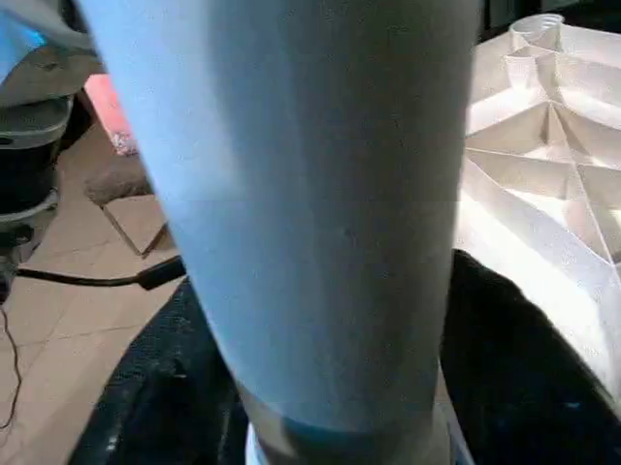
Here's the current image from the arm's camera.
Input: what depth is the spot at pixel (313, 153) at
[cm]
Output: ~4.3 cm
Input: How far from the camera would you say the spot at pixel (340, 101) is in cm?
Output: ~4.0 cm
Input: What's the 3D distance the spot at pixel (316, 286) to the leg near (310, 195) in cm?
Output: ~1.3 cm
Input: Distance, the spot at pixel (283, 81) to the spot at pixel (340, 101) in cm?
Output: ~0.6 cm
